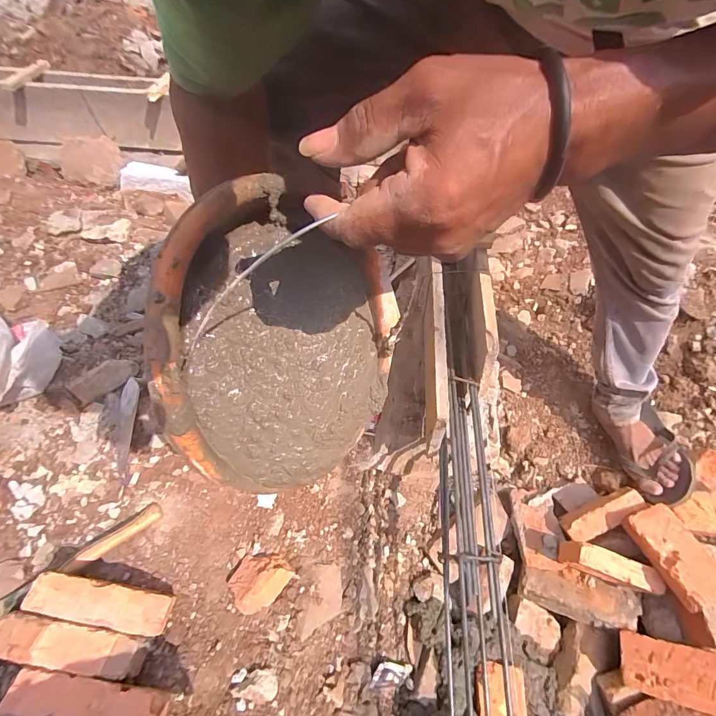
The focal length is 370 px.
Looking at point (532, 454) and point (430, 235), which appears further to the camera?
point (532, 454)

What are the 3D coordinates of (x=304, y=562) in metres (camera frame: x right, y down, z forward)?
(-0.086, 0.335, 0.608)

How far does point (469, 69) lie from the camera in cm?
15.3

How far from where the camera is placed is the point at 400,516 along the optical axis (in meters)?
0.775

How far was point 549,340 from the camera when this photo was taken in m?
0.871

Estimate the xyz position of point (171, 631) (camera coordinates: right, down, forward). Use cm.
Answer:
(-24.9, 36.8, 50.8)

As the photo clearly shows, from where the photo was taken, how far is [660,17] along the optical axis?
229mm

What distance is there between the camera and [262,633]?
0.541 metres

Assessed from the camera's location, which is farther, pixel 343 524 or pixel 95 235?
pixel 95 235

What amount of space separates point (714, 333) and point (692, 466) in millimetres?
297

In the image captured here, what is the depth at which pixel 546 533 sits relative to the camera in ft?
2.370

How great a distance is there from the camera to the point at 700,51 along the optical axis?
15.7 cm

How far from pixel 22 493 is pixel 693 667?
1.097m

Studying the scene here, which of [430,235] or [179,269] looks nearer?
[430,235]

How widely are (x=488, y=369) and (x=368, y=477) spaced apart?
0.354m

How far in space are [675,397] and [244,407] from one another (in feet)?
3.097

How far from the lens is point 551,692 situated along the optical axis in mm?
604

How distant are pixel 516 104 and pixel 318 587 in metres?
0.637

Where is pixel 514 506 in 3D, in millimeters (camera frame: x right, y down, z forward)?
(342, 322, 783)

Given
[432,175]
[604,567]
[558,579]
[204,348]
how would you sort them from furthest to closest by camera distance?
[558,579]
[604,567]
[204,348]
[432,175]

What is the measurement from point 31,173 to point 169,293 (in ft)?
4.215

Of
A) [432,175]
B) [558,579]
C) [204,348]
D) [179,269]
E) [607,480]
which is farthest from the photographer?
[607,480]

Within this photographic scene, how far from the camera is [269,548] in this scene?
0.606 meters
